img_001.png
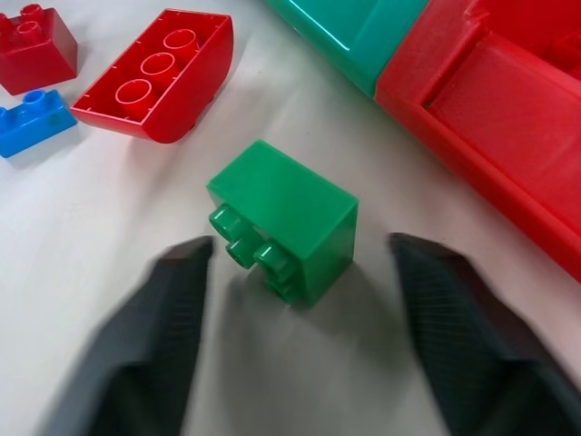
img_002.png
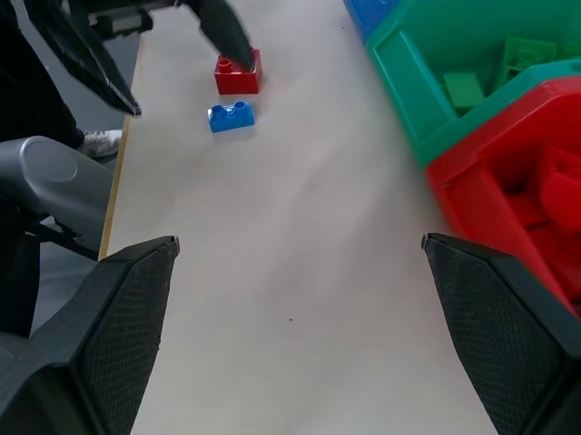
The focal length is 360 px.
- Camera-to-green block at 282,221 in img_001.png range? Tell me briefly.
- About 87 mm from the camera.
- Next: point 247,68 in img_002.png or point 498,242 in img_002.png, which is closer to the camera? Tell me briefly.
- Point 498,242 in img_002.png is nearer.
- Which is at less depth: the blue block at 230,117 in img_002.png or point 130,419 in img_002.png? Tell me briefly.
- Pretty sure it's point 130,419 in img_002.png.
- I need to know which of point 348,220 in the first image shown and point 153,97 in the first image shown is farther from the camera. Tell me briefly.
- Point 153,97 in the first image shown is farther.
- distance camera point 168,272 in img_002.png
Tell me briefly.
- 94 mm from the camera.
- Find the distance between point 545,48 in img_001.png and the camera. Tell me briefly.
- Point 545,48 in img_001.png sits about 98 mm away.
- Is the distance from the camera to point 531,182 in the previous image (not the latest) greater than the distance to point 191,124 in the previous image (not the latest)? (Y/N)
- N.
